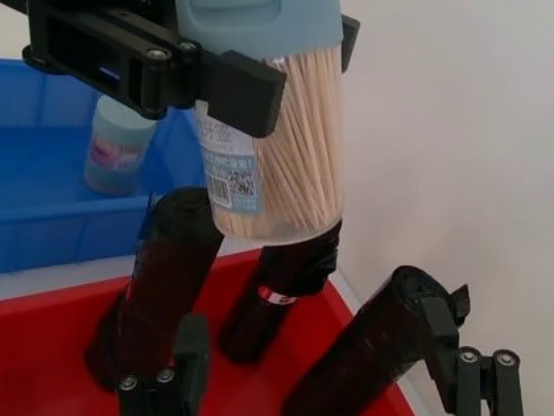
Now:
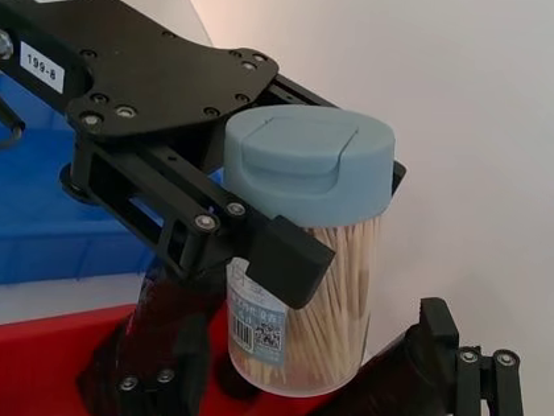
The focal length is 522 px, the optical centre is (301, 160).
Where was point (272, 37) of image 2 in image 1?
hidden
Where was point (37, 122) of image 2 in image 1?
[26, 119]
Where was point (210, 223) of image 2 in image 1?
moved
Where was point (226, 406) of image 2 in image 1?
[231, 371]
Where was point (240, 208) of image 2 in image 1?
moved
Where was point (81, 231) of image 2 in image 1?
[75, 212]
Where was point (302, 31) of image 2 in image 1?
hidden
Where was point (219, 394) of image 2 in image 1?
[224, 361]
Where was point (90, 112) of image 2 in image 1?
moved
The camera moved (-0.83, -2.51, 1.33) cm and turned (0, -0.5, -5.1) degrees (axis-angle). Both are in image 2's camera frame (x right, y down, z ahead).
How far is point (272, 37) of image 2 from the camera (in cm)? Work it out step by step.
Same point in image 1: hidden, so can't triangulate
Depth ≈ 61.8 cm
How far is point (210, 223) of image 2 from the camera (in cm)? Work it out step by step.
Same point in image 1: it moved, so can't triangulate
Depth ≈ 12.3 cm
